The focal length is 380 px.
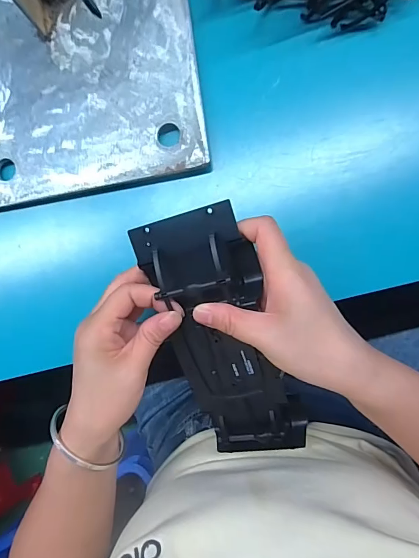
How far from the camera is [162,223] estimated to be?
24.7 centimetres

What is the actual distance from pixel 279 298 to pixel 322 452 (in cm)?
17.3

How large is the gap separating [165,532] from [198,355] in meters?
0.111

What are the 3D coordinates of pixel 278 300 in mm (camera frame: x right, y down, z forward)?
(40, 13, 224)

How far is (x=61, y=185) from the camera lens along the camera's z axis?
30.9cm

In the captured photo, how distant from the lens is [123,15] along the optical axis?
30.4cm

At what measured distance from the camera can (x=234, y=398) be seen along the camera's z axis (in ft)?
0.912

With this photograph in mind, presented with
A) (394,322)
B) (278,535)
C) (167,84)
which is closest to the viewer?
(278,535)

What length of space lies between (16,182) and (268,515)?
30.7 cm

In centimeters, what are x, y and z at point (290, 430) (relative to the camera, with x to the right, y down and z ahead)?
(6.2, 11.8, 29.1)

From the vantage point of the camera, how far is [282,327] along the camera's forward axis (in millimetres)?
224

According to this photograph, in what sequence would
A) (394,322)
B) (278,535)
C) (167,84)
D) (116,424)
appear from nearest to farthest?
(278,535), (116,424), (167,84), (394,322)

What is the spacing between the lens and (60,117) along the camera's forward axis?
309 millimetres

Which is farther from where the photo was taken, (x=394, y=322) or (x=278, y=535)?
(x=394, y=322)

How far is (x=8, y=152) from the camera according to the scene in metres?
0.315

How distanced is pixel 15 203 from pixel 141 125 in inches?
4.77

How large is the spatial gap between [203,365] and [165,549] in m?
0.114

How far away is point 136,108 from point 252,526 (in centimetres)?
29.8

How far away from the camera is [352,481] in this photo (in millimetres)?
234

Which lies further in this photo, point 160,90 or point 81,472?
point 160,90

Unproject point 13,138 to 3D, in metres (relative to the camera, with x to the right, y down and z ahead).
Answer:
(-0.160, -0.113, 0.315)

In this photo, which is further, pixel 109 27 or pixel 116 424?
pixel 109 27

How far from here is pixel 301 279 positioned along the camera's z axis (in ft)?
0.728
